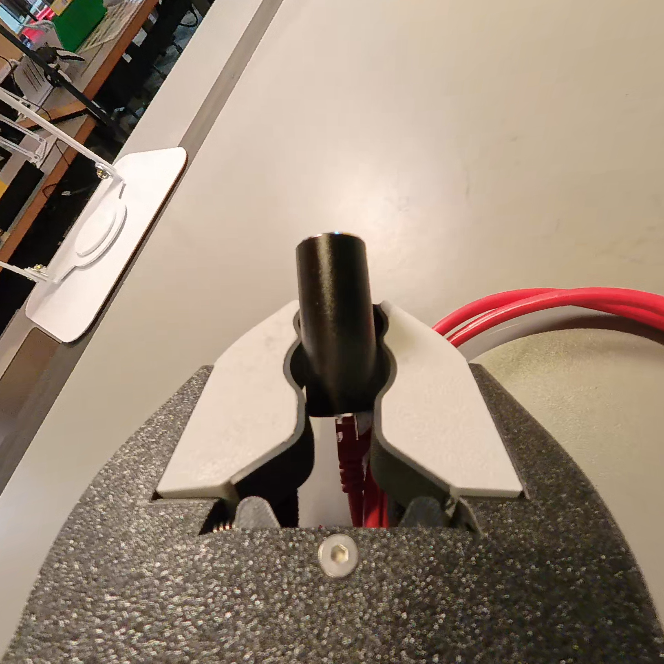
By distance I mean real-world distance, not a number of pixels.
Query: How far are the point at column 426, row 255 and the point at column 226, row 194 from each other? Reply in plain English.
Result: Estimated: 7.7 in.
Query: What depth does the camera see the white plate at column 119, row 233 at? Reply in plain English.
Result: I'd estimate 13.5 in.
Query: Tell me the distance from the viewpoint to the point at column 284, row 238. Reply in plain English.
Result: It's about 9.0 in away.
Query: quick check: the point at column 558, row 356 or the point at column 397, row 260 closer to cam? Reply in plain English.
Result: Pretty sure it's the point at column 558, row 356.
